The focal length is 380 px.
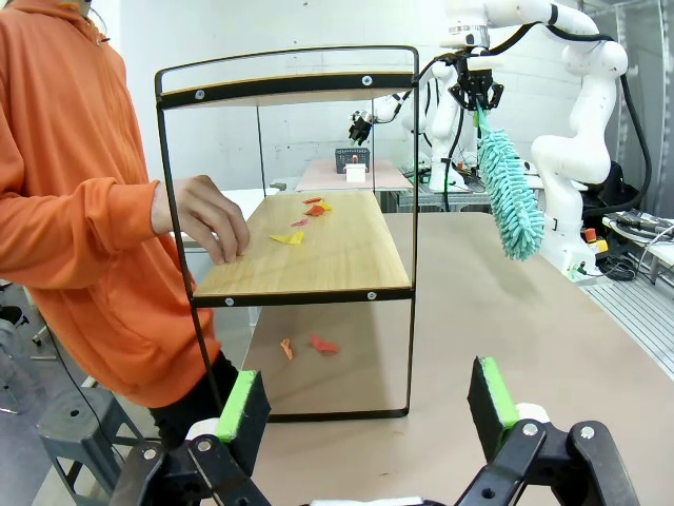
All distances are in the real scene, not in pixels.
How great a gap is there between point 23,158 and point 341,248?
403 millimetres

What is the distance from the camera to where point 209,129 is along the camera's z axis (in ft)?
9.479

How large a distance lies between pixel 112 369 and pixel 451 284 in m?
0.584

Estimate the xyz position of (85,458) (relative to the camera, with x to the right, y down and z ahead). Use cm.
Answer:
(-74.1, 53.0, 81.7)

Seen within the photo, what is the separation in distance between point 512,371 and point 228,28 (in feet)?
11.217

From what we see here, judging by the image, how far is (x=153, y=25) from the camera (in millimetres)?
1671

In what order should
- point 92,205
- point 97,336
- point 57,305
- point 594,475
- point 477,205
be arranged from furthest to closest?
point 477,205 > point 97,336 > point 57,305 > point 92,205 > point 594,475

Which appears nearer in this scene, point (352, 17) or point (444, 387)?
point (444, 387)

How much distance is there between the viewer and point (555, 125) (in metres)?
3.110

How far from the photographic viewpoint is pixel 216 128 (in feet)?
10.067

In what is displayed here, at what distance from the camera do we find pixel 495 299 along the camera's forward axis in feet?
2.043

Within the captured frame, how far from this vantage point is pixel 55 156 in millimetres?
349

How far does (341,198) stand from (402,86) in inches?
14.56

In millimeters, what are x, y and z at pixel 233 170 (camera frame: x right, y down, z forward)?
(-1027, -940, 3316)

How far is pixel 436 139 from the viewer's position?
1.928 metres

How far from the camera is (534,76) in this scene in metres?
2.917

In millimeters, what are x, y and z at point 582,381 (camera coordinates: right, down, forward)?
(306, 139, 409)

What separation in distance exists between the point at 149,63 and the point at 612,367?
2.351 meters

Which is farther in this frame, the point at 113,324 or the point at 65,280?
the point at 113,324

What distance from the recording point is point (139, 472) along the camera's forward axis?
86mm

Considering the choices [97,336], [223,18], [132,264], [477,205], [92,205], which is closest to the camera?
[92,205]

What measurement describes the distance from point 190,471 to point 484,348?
47.4 centimetres

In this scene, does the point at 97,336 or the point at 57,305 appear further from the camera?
the point at 97,336
